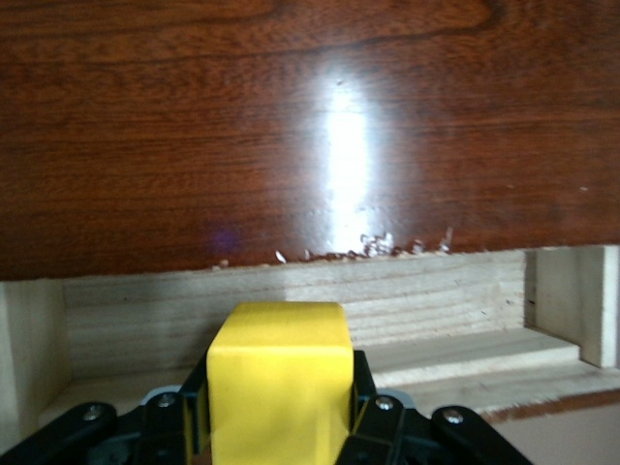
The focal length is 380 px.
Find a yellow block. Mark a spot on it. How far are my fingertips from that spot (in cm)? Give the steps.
Where the fingertips would meet: at (287, 370), depth ~ 16.4 cm
Yellow block: at (278, 357), depth ~ 12.8 cm
Ahead = object depth - fingertip depth = 12.8 - 16.4 = -3.6 cm
Right of the fingertips ~ -0.1 cm
Down from the fingertips ~ -1.7 cm
Total distance = sqrt(ahead**2 + right**2 + down**2) = sqrt((-3.6)**2 + (-0.1)**2 + (-1.7)**2) = 4.0 cm
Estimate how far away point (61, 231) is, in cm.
13.2
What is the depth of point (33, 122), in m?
0.131
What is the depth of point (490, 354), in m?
0.231
